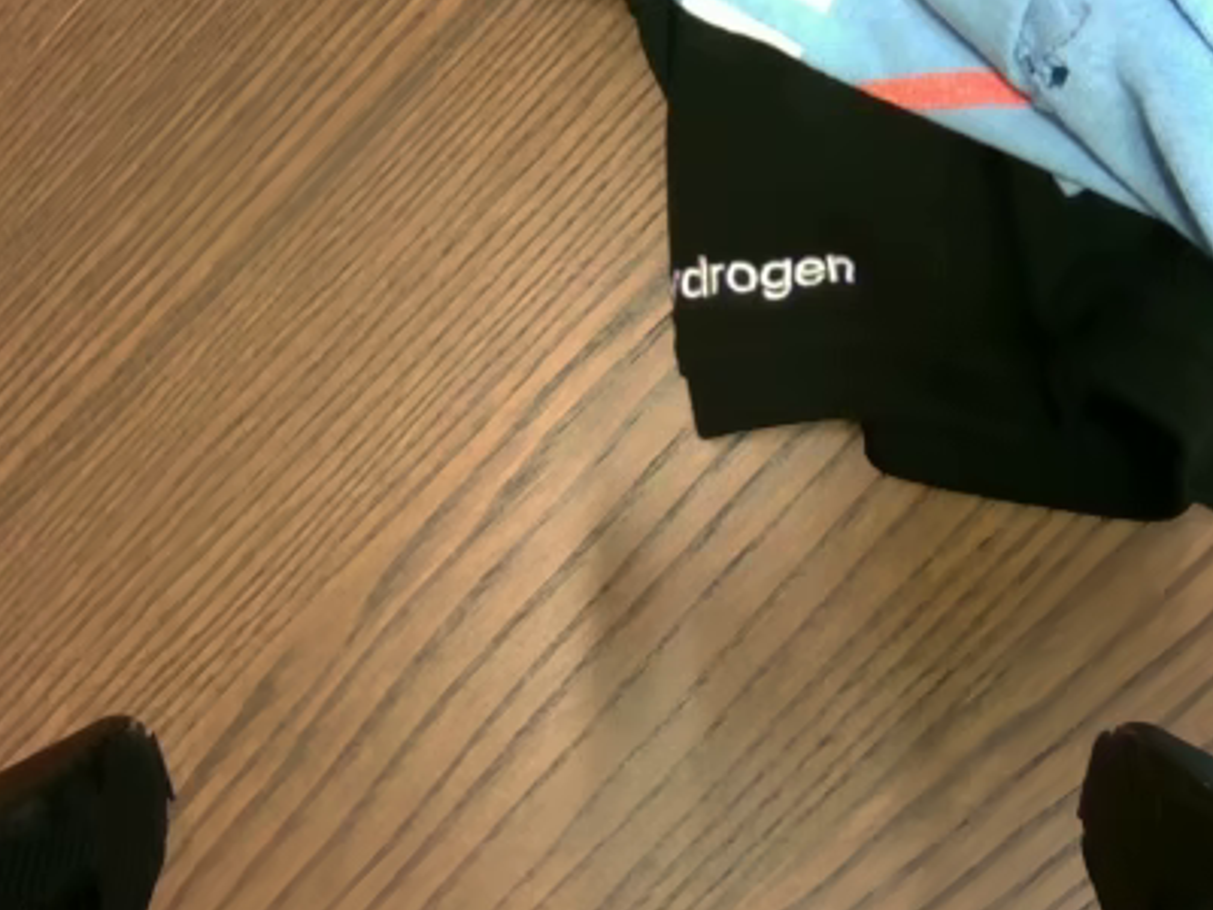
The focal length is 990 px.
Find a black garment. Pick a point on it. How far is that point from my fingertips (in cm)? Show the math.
Where the fingertips would meet: at (619, 776), depth ≈ 9.5 cm
Black garment: at (929, 298), depth ≈ 21.5 cm
Ahead = object depth - fingertip depth = 21.5 - 9.5 = 12.0 cm
Right of the fingertips ≈ 6.7 cm
Down from the fingertips ≈ -6.0 cm
Distance = √(ahead² + right² + down²) = √(12.0² + 6.7² + (-6.0)²) = 15.0 cm
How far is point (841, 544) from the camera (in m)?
0.23
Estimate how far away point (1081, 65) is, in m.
0.20
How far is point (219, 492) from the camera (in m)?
0.26
